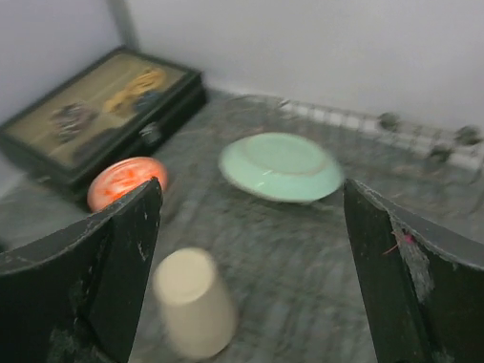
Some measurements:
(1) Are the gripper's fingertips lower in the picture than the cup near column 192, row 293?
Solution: no
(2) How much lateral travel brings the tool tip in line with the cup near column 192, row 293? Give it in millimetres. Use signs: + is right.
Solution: -62
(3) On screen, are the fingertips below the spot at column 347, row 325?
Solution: no
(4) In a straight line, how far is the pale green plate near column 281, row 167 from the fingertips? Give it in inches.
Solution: 16.8
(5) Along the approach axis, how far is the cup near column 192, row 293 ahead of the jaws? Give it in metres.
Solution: 0.041
